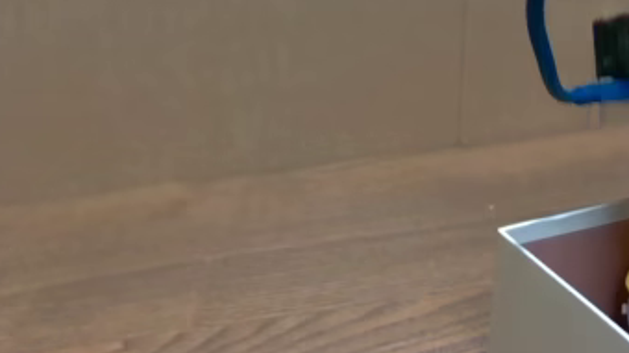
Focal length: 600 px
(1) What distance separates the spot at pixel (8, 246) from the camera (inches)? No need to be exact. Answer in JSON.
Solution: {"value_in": 20}
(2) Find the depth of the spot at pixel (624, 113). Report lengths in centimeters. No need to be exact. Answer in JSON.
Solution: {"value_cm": 65}
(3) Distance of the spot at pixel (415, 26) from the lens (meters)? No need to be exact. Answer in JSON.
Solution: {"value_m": 0.57}
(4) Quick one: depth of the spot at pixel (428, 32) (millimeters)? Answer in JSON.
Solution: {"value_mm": 578}
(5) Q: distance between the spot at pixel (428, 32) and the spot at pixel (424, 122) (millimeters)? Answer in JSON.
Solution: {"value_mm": 90}
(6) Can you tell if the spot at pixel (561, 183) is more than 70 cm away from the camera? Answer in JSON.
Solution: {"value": false}
